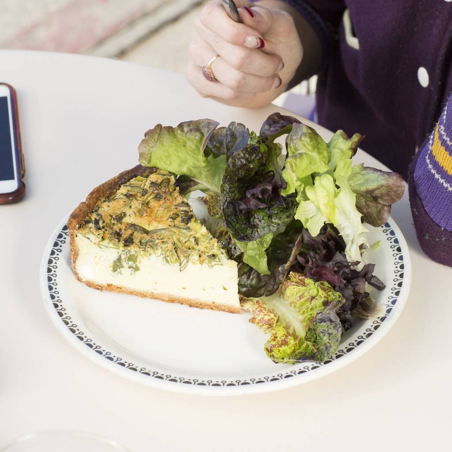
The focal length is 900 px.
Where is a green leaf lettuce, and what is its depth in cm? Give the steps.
Pixel: (299, 320)
Edge pixels: (242, 307), (341, 327)
Span in the image = sqrt((341 - 242)^2 + (327 - 307)^2) = 101 px
Real span: about 6.3 cm
Distance from the camera = focal length * real span / span in the image = 900 * 6.3 / 101 = 56.1 cm
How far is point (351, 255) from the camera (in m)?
0.592
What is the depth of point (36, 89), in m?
0.810
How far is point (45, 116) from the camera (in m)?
0.778
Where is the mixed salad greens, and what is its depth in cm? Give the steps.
Pixel: (285, 221)
Edge pixels: (211, 120), (352, 322)
Span in the image = sqrt((352 - 211)^2 + (322 - 120)^2) = 246 px
Real span: about 16.1 cm
Distance from the camera = focal length * real span / span in the image = 900 * 16.1 / 246 = 58.9 cm
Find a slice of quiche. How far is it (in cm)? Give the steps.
Pixel: (149, 243)
Edge pixels: (80, 204), (237, 294)
Span in the image = sqrt((237 - 80)^2 + (294 - 204)^2) = 181 px
Real span: about 12.5 cm
Distance from the camera = focal length * real span / span in the image = 900 * 12.5 / 181 = 62.2 cm
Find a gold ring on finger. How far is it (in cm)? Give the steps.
Pixel: (209, 70)
Edge pixels: (209, 80), (213, 56)
Span in the image = sqrt((213 - 209)^2 + (80 - 56)^2) = 24 px
Real span: about 2.0 cm
Distance from the camera = focal length * real span / span in the image = 900 * 2.0 / 24 = 75.0 cm
